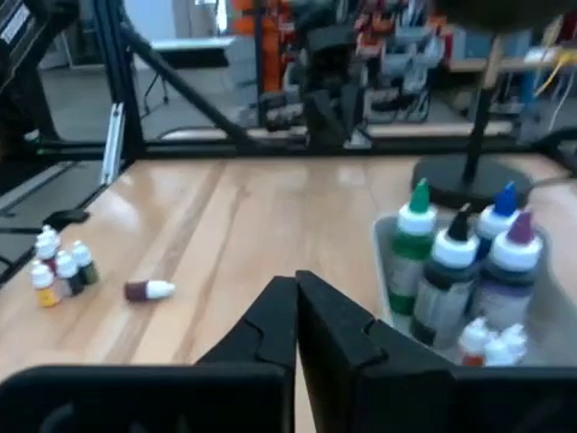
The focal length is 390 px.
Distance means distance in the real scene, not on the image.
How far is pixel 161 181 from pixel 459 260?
1.623 ft

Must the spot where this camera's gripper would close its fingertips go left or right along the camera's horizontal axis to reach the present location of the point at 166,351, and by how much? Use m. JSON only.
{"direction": "left", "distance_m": 0.105}

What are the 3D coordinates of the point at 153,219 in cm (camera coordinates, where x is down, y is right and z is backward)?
(0.4, -18.7, -52.1)

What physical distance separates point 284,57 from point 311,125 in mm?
2020

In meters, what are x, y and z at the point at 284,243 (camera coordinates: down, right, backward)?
(0.032, -0.006, -0.465)

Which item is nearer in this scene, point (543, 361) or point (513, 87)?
point (543, 361)

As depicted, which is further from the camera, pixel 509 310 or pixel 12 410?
pixel 509 310

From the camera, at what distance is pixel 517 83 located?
3.374 meters

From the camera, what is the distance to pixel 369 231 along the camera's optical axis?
0.485m

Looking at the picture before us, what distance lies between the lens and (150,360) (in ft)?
1.022

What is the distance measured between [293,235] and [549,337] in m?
0.267

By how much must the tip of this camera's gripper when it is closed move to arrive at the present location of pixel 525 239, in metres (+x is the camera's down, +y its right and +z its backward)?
(-0.003, 0.159, -0.167)

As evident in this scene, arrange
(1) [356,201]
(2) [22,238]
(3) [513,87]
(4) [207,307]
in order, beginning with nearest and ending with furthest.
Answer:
(4) [207,307] → (1) [356,201] → (2) [22,238] → (3) [513,87]

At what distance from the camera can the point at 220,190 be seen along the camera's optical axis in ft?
1.965

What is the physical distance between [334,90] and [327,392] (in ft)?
1.526

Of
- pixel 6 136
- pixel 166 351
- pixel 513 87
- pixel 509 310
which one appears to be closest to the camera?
pixel 509 310

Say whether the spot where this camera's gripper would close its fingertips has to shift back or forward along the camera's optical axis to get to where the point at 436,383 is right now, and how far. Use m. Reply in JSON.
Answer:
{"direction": "back", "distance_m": 0.071}

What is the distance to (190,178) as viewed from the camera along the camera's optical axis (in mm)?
645

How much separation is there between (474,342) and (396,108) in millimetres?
337

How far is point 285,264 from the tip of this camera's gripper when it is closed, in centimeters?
32.1

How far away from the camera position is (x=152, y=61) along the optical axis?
0.637m

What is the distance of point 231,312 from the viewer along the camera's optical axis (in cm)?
36.2

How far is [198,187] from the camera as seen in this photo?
0.610m

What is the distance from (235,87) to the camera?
271.9 cm

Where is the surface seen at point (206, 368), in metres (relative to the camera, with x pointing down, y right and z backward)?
(0.014, -0.008, -0.036)

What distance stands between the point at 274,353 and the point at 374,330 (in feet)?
0.066
